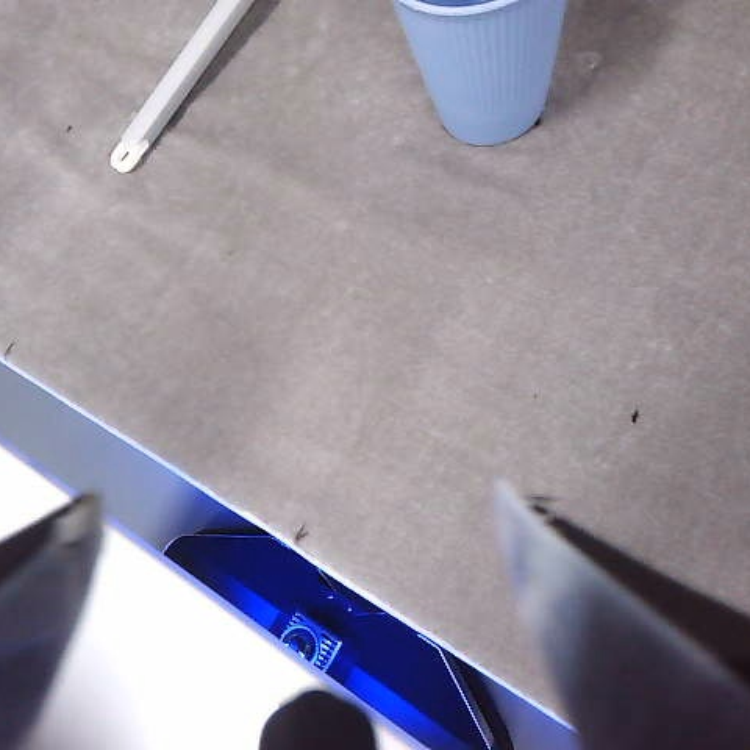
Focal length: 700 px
**Based on this wrist cam shot, is the cup at (488, 61) left of where the TCP is now? Return JSON.**
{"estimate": false}

